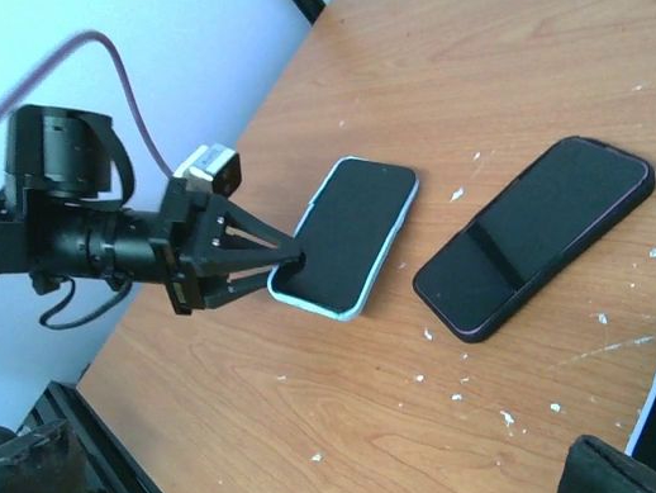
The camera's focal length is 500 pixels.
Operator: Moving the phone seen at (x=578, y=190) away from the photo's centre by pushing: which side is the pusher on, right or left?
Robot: left
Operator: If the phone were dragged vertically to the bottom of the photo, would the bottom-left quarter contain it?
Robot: no
